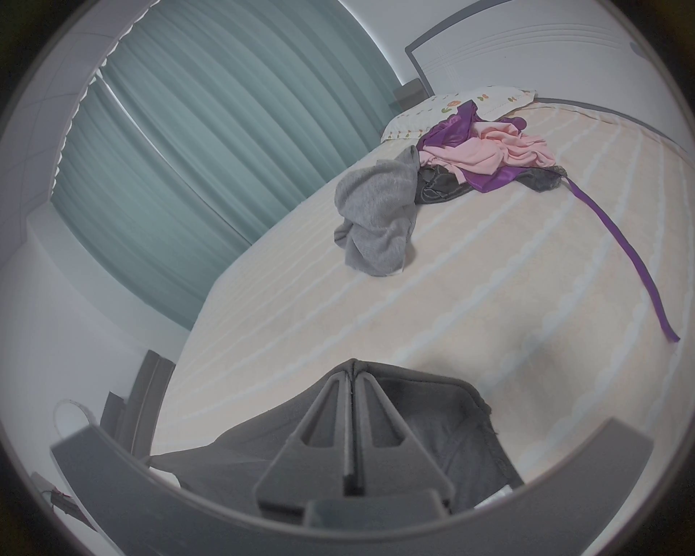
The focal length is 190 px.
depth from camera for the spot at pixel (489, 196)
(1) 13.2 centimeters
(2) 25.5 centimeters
(2) 25.5 centimeters

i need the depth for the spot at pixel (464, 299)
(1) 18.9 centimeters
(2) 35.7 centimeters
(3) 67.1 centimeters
(1) 18.9 centimeters

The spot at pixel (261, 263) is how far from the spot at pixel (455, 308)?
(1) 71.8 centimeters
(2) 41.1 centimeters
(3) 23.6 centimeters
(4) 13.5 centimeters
(1) 71.8 centimeters

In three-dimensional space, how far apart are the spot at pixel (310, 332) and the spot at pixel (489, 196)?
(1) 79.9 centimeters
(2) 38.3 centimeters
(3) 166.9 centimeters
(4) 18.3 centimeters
(2) 38.3 centimeters

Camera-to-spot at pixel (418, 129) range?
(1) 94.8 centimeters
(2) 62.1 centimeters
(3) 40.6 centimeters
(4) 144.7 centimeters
(2) 62.1 centimeters

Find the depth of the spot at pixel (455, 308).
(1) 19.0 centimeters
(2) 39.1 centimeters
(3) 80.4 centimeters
(1) 19.0 centimeters

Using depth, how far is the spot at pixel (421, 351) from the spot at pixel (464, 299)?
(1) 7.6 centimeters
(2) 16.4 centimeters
(1) 7.6 centimeters

